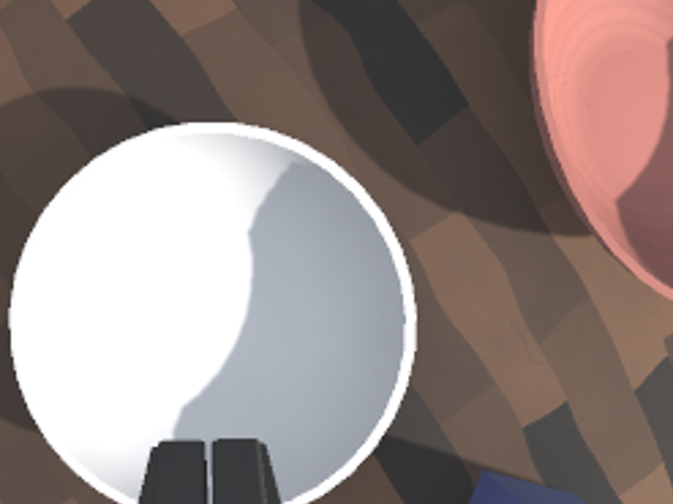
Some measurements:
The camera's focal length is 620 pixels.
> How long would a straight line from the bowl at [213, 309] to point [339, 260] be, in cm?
The distance is about 4.0 centimetres.
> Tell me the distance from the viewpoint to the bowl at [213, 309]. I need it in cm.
About 18.0 centimetres from the camera.
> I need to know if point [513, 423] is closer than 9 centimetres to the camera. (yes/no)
No
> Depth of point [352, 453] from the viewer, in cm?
It's roughly 16.0 centimetres from the lens.
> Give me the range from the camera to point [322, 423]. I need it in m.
It's roughly 0.175 metres from the lens.
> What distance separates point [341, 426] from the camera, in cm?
17.1 centimetres from the camera.
